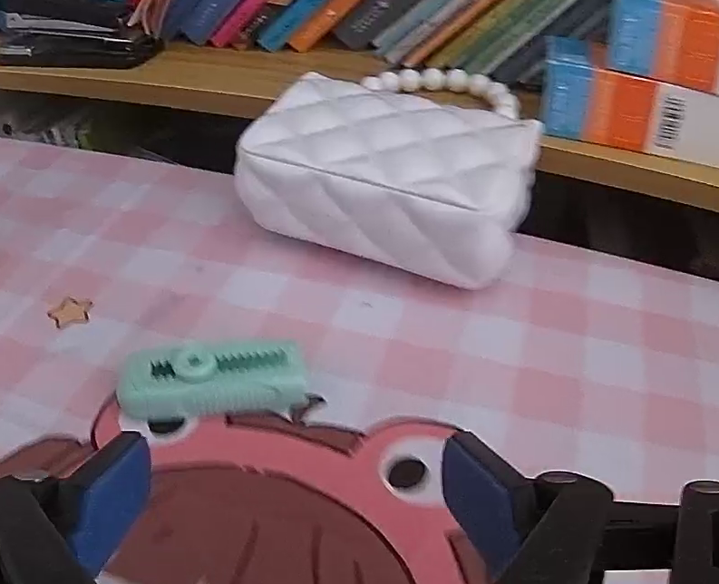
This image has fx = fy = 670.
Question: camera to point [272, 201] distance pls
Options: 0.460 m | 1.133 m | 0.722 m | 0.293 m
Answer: 0.293 m

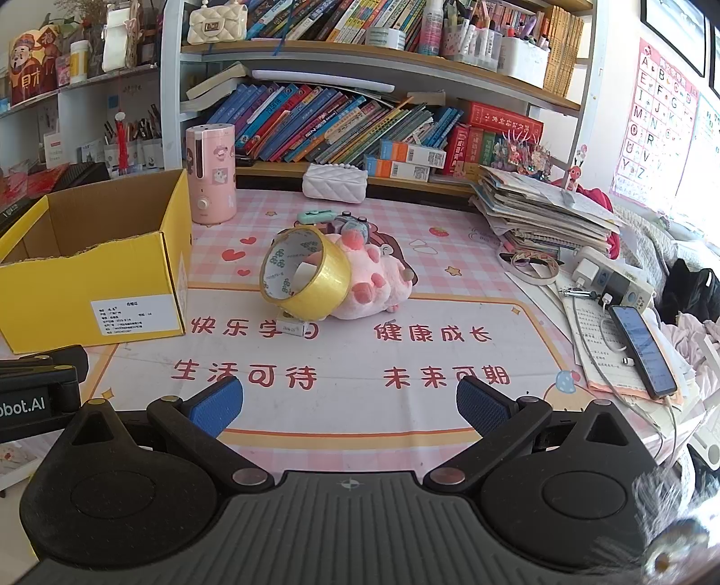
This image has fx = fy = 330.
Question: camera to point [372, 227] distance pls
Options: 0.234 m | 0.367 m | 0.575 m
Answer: 0.575 m

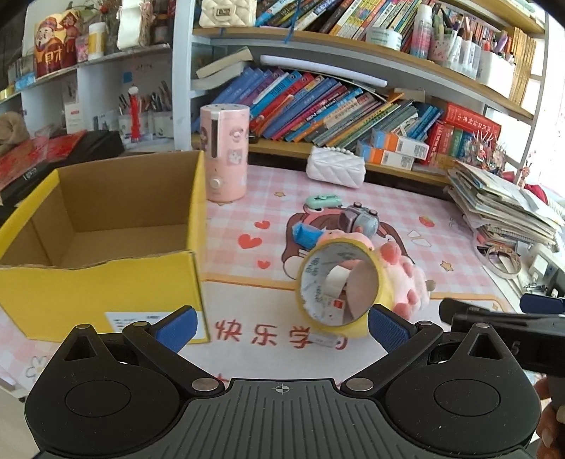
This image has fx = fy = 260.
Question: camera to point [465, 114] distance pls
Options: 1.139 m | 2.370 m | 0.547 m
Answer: 0.547 m

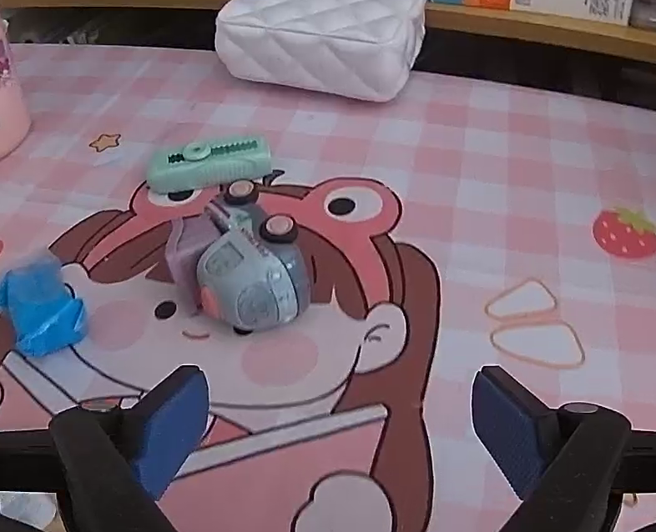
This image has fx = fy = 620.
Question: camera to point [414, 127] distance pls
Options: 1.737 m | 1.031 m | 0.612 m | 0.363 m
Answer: 0.363 m

